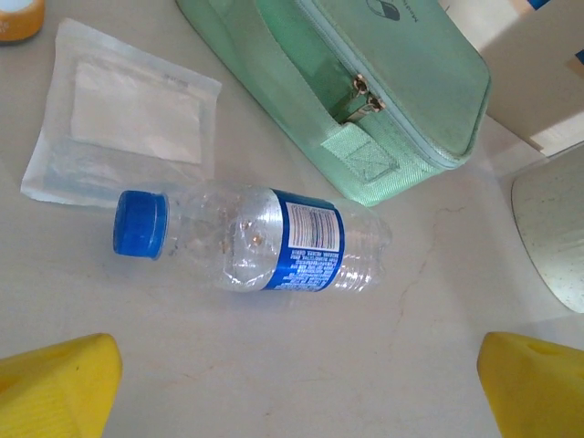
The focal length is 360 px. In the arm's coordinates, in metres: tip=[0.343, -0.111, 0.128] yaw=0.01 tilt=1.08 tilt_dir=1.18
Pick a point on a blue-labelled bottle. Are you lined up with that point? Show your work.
Blue-labelled bottle: at (248, 237)
Where the gripper would land if lowered vertically: (162, 380)
Error right in the image ≈ 0.014 m
Error up in the image ≈ 0.059 m
Image right, in the arm's axes = (cos(yaw), sin(yaw)) = (cos(0.01), sin(0.01)) = (1.000, 0.010)
Image up, in the arm's axes = (-sin(yaw), cos(yaw)) = (-0.010, 1.000)
Move = error right · image right + error up · image up = 0.014 · (1.000, 0.010) + 0.059 · (-0.010, 1.000) = (0.013, 0.059) m
Goal = tip + move = (0.343, -0.111) + (0.013, 0.059) = (0.356, -0.052) m
Length of the move = √(0.013² + 0.059²) = 0.060 m
Lined up (within 0.02 m)? 0.060 ≥ 0.02, so no
